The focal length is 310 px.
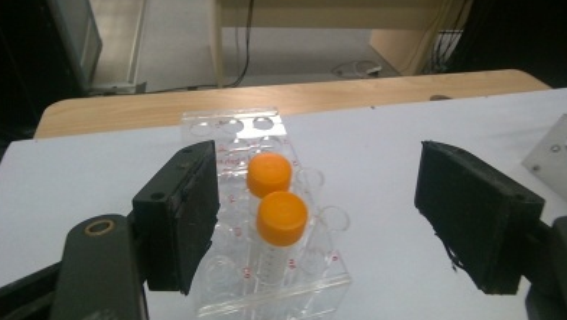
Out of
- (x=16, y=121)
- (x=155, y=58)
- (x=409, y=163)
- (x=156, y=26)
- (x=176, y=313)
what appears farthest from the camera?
(x=156, y=26)

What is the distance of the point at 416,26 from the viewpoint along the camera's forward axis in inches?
63.96

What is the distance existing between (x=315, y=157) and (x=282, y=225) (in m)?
0.21

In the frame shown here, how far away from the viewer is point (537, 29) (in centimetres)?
109.9

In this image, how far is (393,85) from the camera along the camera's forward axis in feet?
1.66

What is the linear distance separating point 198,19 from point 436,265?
8.062 ft

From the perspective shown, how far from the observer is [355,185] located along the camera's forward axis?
0.31m

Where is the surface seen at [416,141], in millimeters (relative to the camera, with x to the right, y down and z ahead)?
(157, -21, 369)

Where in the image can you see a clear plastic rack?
(269, 222)

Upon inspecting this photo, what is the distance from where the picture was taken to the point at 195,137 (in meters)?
0.23

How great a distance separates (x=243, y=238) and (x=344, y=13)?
154.0 centimetres

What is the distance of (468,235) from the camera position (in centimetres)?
8.0

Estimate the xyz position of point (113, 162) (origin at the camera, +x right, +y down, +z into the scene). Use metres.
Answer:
(-0.162, 0.002, 0.298)

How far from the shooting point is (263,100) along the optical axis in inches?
17.13

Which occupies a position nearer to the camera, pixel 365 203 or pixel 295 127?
pixel 365 203

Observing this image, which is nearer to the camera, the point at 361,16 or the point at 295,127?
the point at 295,127

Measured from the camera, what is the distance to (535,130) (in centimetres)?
41.4

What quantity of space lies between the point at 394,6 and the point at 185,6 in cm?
169.5
